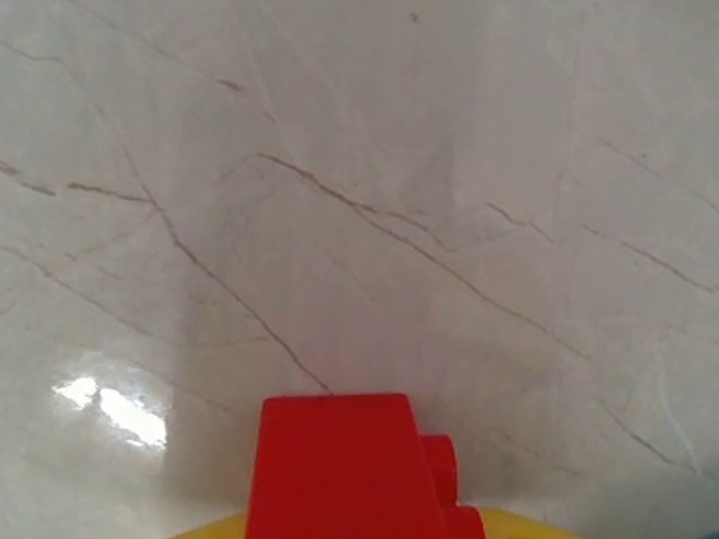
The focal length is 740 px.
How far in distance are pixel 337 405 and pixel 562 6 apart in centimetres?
5.5

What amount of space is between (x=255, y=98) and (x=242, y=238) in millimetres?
17

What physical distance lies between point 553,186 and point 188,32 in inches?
1.86

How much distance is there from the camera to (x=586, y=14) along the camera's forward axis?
85 mm

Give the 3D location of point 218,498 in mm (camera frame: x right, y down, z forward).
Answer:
(-20, 32, 101)

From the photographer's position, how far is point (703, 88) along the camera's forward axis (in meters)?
0.088

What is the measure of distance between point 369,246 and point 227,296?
0.063 feet

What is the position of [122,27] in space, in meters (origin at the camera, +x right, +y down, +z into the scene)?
(-0.028, -0.028, 0.085)

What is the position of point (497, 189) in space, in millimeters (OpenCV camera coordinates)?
(17, -10, 91)

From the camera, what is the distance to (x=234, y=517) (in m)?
0.086

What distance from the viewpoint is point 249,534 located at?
6.7 centimetres

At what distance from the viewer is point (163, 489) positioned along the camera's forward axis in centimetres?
10.1

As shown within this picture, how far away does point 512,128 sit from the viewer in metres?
0.089

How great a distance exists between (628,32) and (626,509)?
6.4 centimetres

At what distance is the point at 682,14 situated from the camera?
8.6cm

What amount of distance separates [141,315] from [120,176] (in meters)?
0.018

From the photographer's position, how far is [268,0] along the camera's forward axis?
3.33 inches

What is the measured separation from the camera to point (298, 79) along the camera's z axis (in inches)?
3.42
